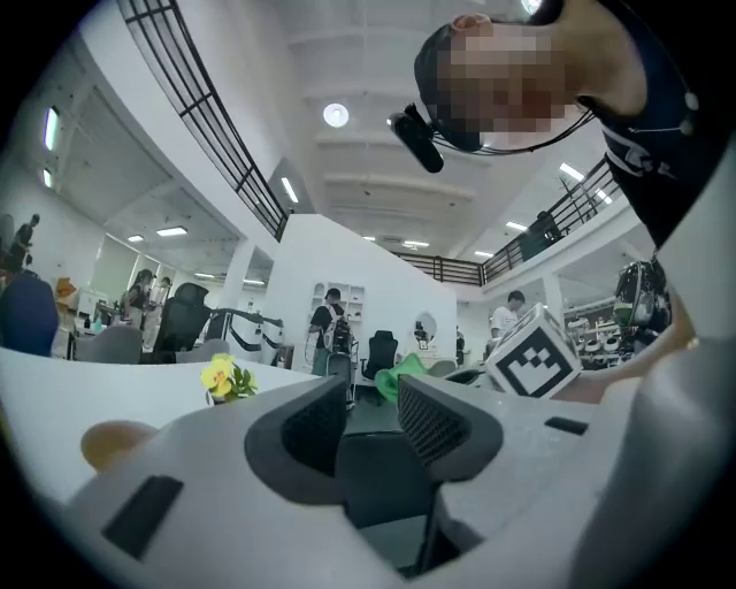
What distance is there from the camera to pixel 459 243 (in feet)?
22.059

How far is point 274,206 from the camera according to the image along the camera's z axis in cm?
359.5

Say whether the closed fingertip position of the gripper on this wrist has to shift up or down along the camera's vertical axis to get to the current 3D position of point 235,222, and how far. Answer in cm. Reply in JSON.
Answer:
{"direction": "up", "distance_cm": 111.4}

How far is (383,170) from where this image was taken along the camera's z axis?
190.44 inches

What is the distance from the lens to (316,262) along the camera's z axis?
3.297m

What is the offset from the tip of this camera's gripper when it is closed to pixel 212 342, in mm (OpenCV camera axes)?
(-1121, 303, 828)

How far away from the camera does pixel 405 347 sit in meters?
2.945

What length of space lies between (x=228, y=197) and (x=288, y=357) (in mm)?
2527

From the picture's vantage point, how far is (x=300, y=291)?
122.39 inches

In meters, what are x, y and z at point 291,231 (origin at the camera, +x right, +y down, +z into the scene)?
(-1.773, -1.337, 3.557)

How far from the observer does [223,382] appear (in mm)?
205

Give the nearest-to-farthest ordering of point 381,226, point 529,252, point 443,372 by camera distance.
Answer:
point 443,372, point 529,252, point 381,226

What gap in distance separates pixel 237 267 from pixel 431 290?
11.526 ft

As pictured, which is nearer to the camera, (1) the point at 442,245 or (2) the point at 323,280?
(2) the point at 323,280

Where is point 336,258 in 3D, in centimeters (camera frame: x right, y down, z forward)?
(-68.3, -65.9, 334.3)

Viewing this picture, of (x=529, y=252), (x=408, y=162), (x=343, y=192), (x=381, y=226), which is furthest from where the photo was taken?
(x=381, y=226)

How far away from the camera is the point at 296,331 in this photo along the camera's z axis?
2893 millimetres

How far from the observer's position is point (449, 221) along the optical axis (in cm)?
647.6

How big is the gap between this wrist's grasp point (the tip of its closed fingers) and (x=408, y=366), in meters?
0.143

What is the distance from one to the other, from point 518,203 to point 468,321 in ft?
14.838

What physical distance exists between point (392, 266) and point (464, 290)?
2.805 m

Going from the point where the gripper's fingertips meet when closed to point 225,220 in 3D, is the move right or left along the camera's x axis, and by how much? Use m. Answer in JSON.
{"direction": "left", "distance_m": 2.143}

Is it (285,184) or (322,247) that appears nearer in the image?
(322,247)

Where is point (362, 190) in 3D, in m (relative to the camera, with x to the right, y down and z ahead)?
(-0.289, -3.584, 5.613)

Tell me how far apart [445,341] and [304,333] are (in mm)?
2571

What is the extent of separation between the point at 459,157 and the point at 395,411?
6305 mm

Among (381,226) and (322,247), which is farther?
(381,226)
